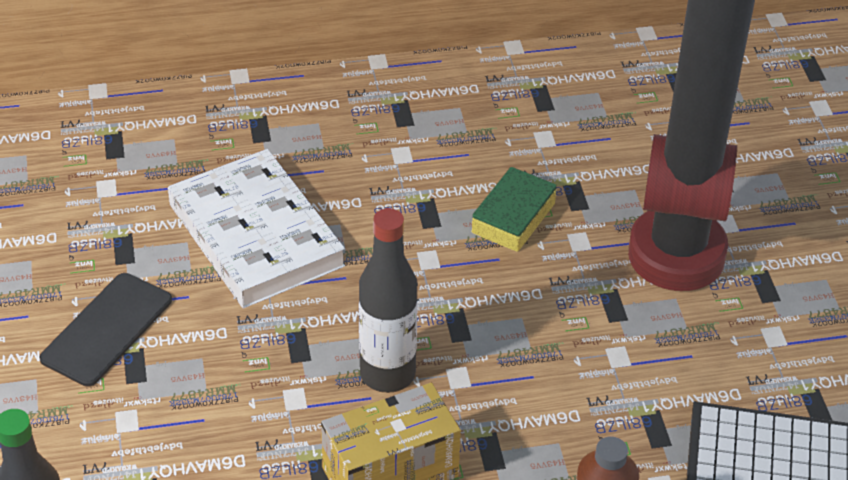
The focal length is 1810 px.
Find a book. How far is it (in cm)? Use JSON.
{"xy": [256, 228], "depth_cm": 204.3}
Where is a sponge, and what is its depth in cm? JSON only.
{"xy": [514, 208], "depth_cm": 207.1}
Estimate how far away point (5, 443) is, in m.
1.59
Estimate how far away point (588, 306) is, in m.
2.01
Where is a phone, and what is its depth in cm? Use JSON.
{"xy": [105, 329], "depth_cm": 196.2}
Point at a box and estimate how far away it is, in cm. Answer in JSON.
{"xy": [393, 439], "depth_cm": 177.7}
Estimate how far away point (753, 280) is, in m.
2.04
